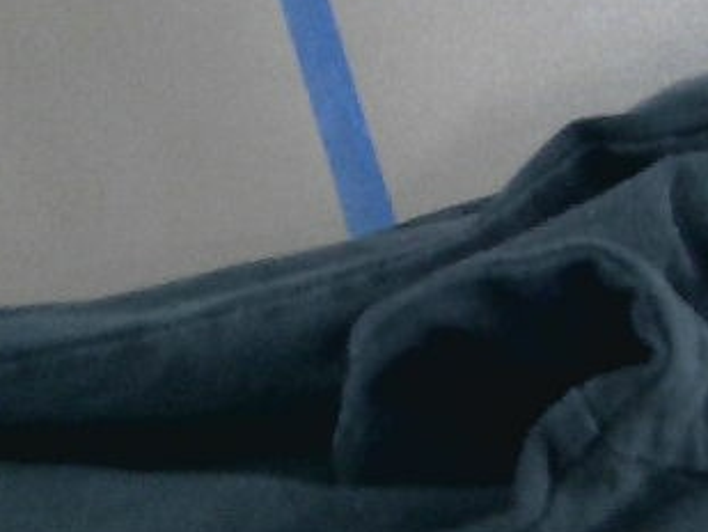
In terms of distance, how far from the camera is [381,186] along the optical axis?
220 mm

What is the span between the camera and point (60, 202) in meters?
0.228

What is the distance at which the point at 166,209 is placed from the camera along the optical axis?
0.224m

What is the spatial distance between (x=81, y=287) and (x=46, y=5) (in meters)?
0.061

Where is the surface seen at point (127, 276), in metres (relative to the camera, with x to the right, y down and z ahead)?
(-0.045, 0.002, 0.222)

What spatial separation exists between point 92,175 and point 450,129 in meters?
0.074

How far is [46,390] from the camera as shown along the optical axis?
202mm

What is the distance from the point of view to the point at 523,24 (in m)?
0.222

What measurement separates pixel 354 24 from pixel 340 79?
1.2 centimetres

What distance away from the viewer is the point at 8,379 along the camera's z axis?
0.664 ft

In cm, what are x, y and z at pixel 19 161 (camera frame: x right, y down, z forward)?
(-6.8, -2.1, 23.0)

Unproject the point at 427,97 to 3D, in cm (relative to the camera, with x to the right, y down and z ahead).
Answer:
(1.5, -3.5, 22.2)

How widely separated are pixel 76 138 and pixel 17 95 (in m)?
0.016

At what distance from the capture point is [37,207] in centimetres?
22.8

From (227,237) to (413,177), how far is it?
0.040 metres

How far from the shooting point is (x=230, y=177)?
224 millimetres

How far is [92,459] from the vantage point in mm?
205

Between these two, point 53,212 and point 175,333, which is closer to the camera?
point 175,333

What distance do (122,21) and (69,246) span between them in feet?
0.160
